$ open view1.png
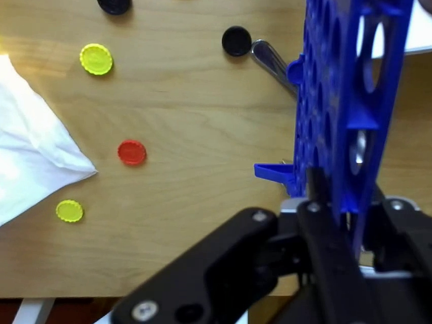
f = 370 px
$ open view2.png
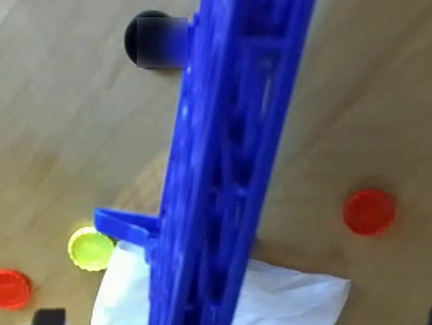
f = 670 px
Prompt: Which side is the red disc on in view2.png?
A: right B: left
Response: A

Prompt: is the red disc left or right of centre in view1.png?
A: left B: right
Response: A

